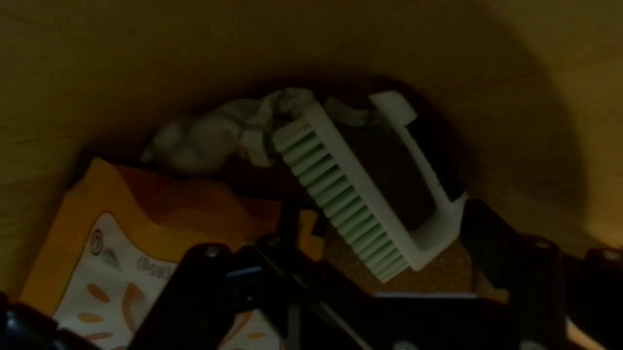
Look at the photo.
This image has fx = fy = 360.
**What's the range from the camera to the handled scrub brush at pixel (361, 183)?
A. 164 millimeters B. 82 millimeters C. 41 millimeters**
A. 164 millimeters

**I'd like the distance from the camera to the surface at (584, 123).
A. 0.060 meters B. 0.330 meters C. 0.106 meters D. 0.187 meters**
C. 0.106 meters

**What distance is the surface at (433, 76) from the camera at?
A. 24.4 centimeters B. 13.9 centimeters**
B. 13.9 centimeters

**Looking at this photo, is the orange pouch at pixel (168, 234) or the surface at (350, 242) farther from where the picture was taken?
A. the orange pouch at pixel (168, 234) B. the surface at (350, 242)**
B. the surface at (350, 242)

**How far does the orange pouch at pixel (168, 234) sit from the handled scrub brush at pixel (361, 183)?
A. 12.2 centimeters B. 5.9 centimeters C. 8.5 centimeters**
C. 8.5 centimeters

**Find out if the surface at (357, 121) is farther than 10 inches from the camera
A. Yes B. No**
B. No

